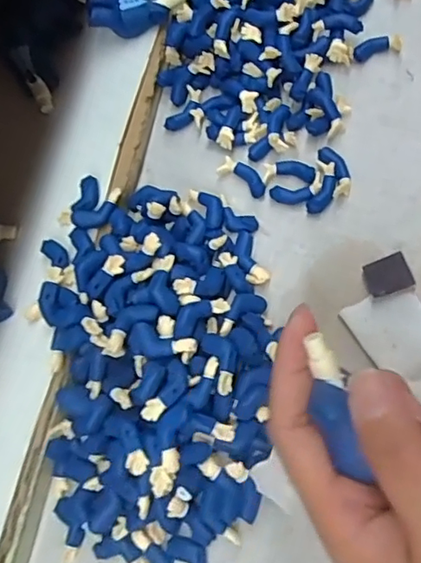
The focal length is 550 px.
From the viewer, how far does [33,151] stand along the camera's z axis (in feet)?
1.049

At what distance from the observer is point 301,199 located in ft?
0.939

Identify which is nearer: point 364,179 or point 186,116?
point 364,179

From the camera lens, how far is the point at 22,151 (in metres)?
0.321

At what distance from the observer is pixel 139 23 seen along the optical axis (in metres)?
0.314

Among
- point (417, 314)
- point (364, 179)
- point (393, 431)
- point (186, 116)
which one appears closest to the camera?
point (393, 431)

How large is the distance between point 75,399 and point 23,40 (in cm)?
20.3

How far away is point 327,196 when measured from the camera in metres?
0.281

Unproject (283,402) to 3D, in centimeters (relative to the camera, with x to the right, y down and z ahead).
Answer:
(2.5, 4.0, 18.7)

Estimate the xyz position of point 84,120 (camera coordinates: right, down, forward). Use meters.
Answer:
(-0.071, -0.093, 0.320)

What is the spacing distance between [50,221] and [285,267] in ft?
0.420

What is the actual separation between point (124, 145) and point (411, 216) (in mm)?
160

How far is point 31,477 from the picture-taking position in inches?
11.01

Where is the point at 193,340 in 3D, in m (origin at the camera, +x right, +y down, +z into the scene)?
(-0.006, 0.026, 0.261)

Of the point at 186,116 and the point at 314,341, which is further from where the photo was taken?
the point at 186,116

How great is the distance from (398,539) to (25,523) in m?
0.181

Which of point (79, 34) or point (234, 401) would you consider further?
point (79, 34)

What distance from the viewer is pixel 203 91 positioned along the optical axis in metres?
0.319

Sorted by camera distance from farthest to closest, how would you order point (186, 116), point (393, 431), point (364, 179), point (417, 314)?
point (186, 116) → point (364, 179) → point (417, 314) → point (393, 431)

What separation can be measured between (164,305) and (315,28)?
0.175 metres

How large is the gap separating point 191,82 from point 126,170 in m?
0.066

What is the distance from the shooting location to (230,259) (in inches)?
11.22

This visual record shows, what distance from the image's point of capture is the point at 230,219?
295 millimetres
